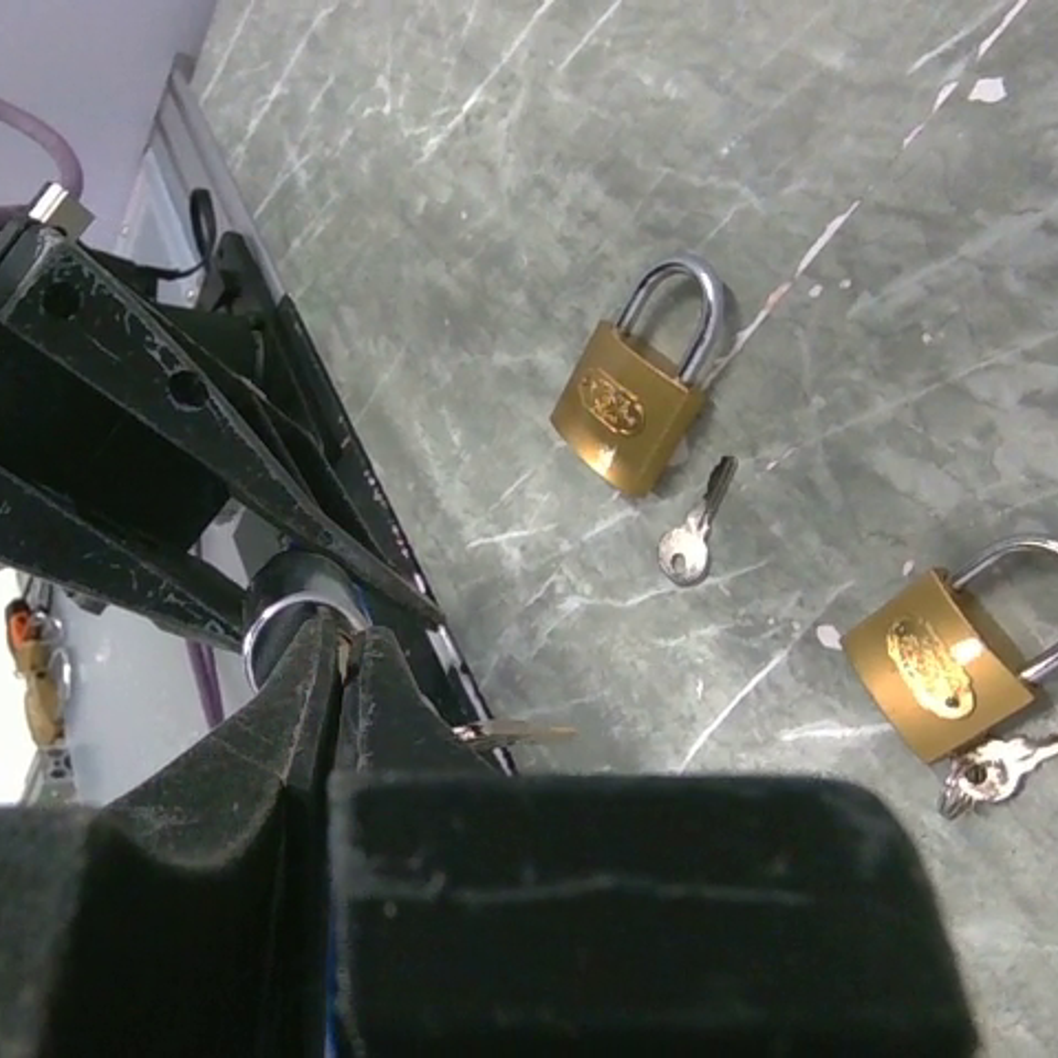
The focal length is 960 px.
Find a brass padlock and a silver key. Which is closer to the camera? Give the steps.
Brass padlock: at (631, 402), depth ~ 30.2 cm
Silver key: at (988, 770), depth ~ 22.3 cm
Compare the depths: 22.3 < 30.2
Answer: silver key
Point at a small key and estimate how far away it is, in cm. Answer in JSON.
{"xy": [688, 541], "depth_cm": 30.1}
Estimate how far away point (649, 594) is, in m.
0.31
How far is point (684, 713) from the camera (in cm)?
29.9
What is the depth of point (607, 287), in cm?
33.6
